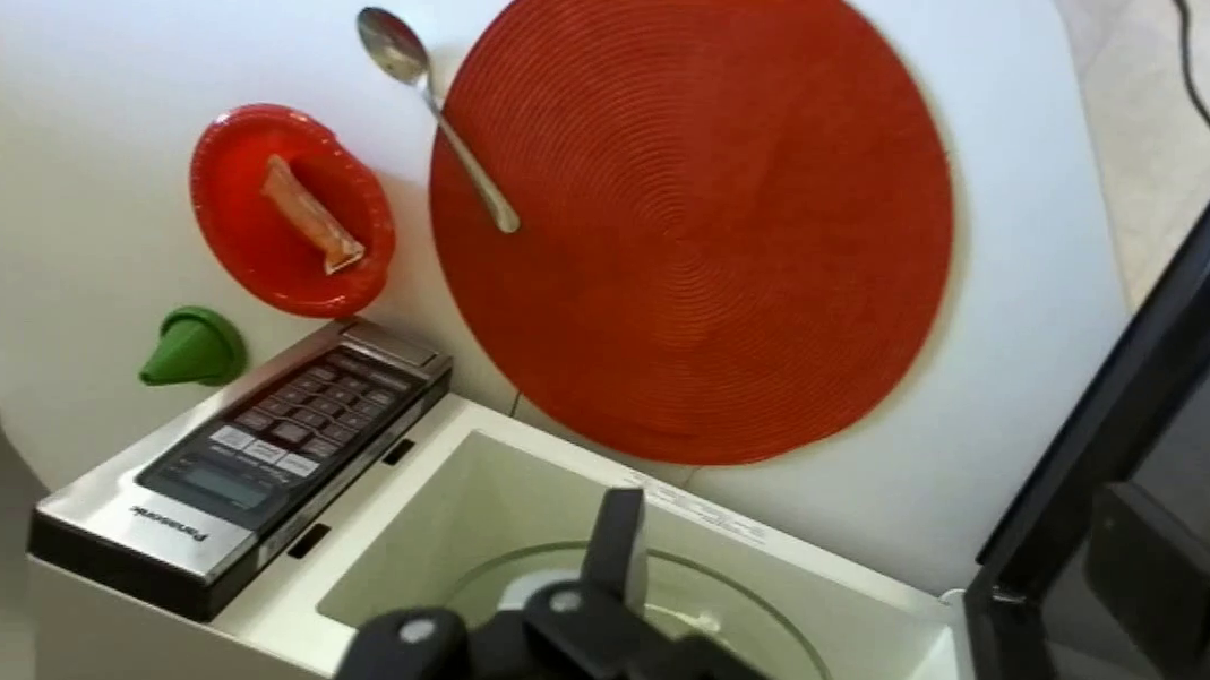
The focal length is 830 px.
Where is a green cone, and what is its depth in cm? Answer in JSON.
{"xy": [191, 349], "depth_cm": 65.9}
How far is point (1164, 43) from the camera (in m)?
0.49
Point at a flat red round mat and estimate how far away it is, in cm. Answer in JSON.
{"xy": [713, 225], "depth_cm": 58.1}
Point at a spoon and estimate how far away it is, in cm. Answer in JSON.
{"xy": [469, 160], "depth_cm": 58.3}
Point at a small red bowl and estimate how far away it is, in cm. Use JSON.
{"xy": [241, 216], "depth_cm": 60.8}
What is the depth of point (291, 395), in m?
0.53
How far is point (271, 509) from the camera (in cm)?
44.7
